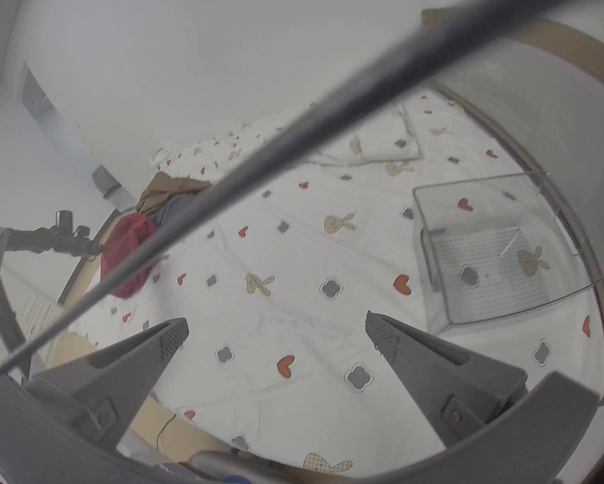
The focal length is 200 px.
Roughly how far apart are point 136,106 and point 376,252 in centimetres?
181.9

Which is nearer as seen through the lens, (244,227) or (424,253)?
(424,253)

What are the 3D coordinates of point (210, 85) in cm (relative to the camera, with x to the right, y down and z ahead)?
(-53.9, -93.8, 91.2)

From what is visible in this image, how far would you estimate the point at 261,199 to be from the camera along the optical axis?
0.683 meters

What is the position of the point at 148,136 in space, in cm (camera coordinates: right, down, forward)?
(-125.6, -84.7, 121.6)

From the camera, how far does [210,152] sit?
0.984 m

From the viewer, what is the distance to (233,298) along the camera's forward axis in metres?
0.483

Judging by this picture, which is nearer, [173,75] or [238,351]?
[238,351]

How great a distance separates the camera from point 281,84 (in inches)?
35.83

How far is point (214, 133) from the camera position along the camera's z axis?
1186 millimetres

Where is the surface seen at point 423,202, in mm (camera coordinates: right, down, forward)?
(217, -65, 327)

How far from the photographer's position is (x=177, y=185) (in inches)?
29.72

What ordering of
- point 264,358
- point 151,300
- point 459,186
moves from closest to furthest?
1. point 459,186
2. point 264,358
3. point 151,300

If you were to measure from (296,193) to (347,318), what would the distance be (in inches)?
16.35

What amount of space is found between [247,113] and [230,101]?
0.127 metres

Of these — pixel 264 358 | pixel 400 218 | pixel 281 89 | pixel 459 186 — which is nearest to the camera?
pixel 459 186

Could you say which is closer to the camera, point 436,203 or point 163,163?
point 436,203

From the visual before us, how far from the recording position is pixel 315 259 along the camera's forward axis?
0.478 metres

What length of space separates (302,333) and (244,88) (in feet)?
4.078

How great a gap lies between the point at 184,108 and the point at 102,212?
8.802 feet

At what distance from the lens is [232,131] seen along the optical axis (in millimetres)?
1098

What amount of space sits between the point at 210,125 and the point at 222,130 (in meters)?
0.092

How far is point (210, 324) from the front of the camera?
1.495 feet
